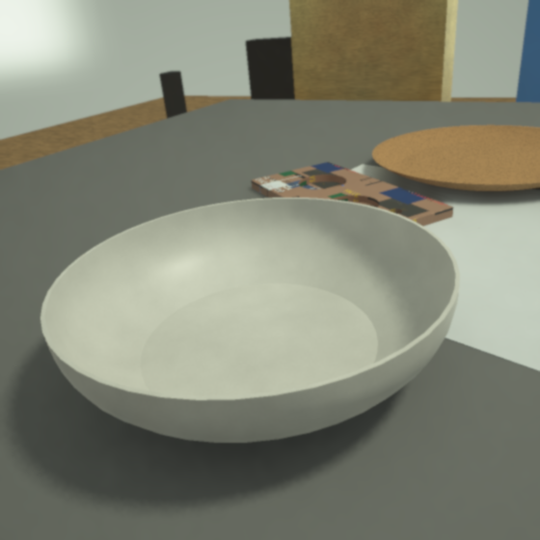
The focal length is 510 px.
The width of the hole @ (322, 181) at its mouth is 5 cm.
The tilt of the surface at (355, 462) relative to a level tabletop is 0°.
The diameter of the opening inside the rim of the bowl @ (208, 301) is 19 cm.
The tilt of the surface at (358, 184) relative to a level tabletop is 0°.
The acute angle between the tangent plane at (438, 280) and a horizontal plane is 70°.
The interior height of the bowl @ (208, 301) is 4 cm.
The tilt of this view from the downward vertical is 63°.
